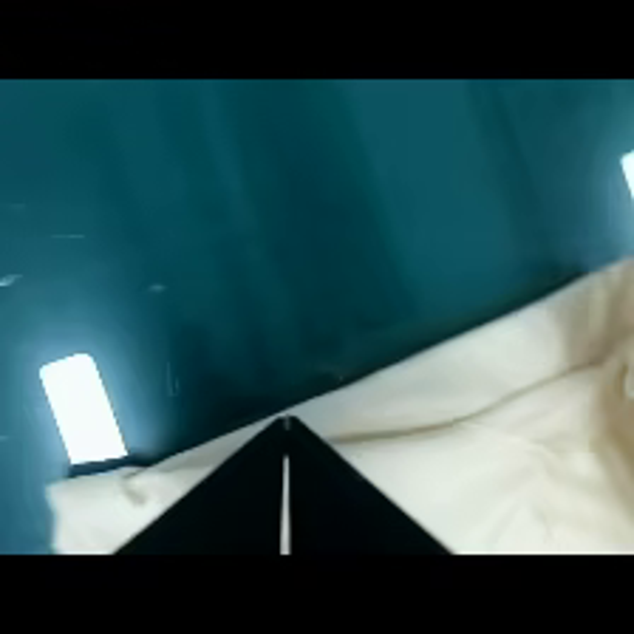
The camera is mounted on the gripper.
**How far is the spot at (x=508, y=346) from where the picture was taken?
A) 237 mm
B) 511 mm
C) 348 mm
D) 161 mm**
C

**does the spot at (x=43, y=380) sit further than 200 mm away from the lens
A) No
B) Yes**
B

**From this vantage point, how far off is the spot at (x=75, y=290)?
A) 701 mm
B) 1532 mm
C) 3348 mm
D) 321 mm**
D

